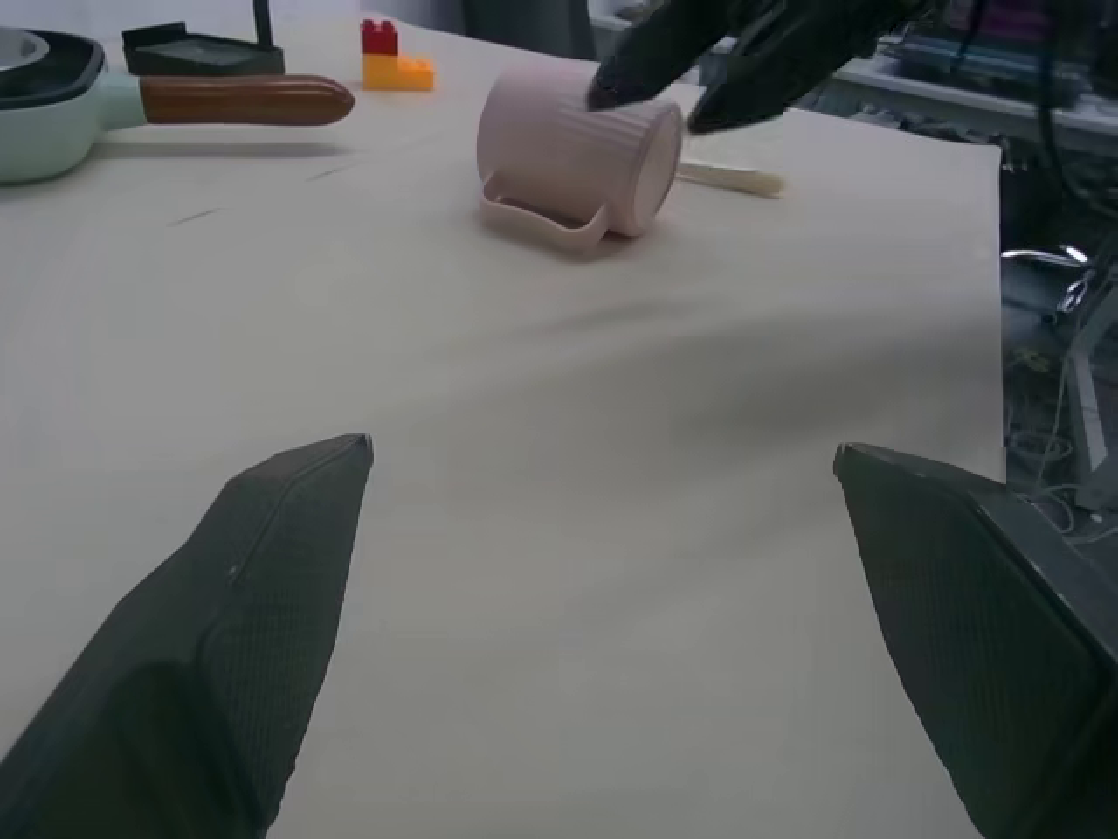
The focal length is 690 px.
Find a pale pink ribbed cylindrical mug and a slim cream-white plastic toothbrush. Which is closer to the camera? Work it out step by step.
Pale pink ribbed cylindrical mug: at (580, 152), depth ≈ 35.1 cm
Slim cream-white plastic toothbrush: at (732, 175), depth ≈ 47.7 cm
Compare the depths: 35.1 < 47.7
Answer: pale pink ribbed cylindrical mug
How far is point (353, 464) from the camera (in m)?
0.09
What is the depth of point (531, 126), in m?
0.36
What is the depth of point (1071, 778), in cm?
5.8
